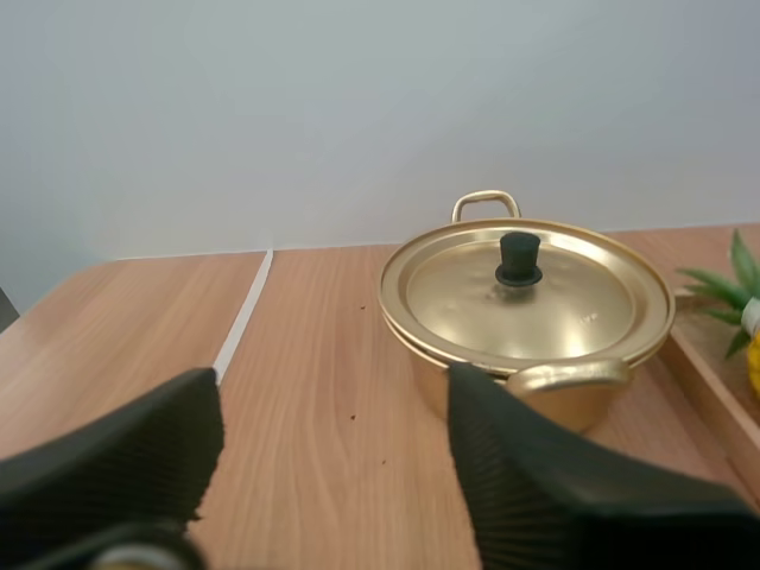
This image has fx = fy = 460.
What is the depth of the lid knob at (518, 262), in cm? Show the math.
Real size ≈ 3.2 cm
Opposite edges: (518, 232), (518, 286)
Apparent size = 286 - 232 = 54 px
Depth = focal length * real size / apparent size = 460 * 3.2 / 54 = 27.3 cm
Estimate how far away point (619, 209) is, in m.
0.47
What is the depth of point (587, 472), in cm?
6.5
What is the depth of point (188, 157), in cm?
45.1
